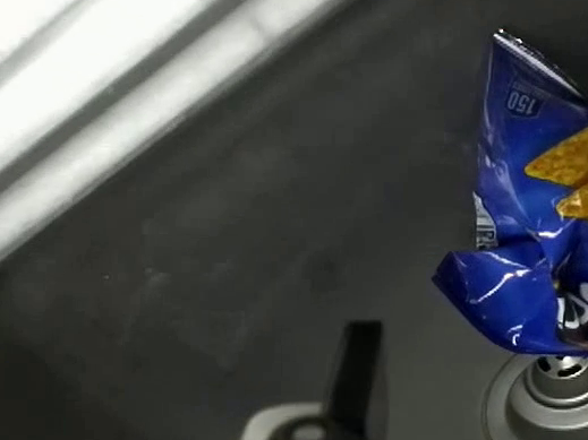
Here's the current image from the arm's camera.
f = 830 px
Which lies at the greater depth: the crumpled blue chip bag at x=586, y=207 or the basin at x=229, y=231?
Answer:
The basin.
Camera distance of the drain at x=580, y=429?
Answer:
47.7 cm.
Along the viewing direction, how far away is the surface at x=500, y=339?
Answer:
36.3 cm.
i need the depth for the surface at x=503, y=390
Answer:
45.4 cm.
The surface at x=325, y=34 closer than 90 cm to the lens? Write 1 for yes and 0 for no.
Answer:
1
